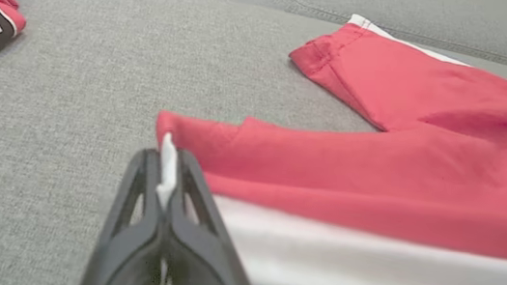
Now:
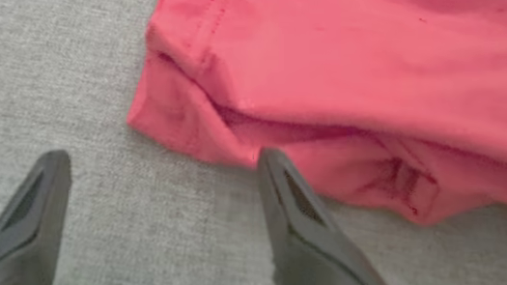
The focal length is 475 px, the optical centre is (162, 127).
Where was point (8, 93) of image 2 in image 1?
[66, 189]
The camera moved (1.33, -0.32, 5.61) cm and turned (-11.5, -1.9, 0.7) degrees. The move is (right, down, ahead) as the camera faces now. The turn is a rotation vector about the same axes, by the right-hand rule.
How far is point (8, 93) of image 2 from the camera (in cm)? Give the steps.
In image 1: (66, 189)
Lens distortion: small
With the camera's turn undone = (66, 189) rotated by (11.5, 1.9, -0.7) degrees = (83, 94)
Shift in x = 83 - 8 = 75 px
Pixels from centre = 83 - 162 = -79 px
Depth = (focal length · move right - pixels from centre · move ahead) / shift = (475 · 1.33 - (-79) · 5.61) / 75 = (631.75 - (-443.19)) / 75 = 1074.94 / 75 = 14.3 cm
